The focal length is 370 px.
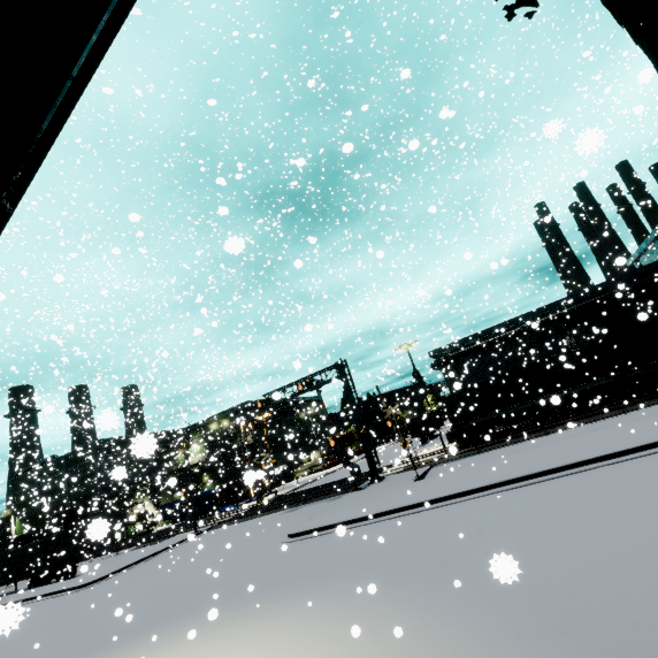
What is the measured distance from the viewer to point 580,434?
61.5 feet

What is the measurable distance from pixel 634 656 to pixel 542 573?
2.66m

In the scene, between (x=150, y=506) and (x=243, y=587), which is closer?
(x=243, y=587)

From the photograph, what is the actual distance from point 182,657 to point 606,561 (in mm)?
9353

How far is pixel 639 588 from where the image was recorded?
5.33 m

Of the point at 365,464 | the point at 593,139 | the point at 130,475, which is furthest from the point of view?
the point at 130,475

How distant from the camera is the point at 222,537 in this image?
25487 mm

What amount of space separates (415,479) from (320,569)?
37.1 feet

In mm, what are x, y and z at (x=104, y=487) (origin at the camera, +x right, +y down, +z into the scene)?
(-32523, 23210, 54562)

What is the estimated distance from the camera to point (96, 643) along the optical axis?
11804 millimetres

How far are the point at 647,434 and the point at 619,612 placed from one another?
444 inches

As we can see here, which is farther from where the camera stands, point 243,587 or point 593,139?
point 243,587

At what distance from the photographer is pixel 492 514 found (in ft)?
36.0

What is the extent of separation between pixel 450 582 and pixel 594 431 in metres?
15.4

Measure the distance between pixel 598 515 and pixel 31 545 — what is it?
43693 millimetres

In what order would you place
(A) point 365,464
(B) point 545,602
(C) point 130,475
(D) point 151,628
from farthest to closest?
(C) point 130,475 → (A) point 365,464 → (D) point 151,628 → (B) point 545,602

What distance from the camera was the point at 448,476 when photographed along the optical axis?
18098mm

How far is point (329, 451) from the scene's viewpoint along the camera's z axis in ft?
229

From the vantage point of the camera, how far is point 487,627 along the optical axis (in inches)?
224

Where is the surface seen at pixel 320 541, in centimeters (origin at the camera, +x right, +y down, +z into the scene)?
(-32, 884, 1510)

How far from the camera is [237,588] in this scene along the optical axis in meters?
12.5

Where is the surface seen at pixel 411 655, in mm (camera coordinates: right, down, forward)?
(1314, 5177, 5670)

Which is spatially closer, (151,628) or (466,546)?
(466,546)
